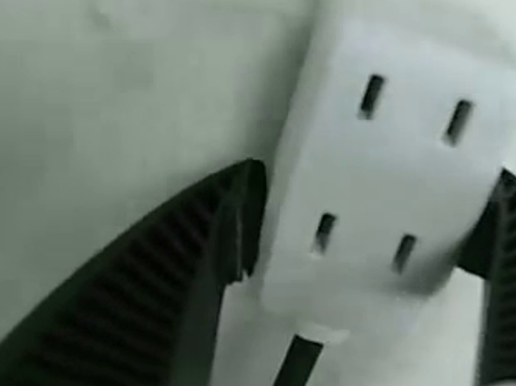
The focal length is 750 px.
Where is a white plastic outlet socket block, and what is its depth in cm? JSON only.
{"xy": [403, 117], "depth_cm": 11.0}
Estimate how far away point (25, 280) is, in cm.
15.2
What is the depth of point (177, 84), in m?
0.13
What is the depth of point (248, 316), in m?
0.15
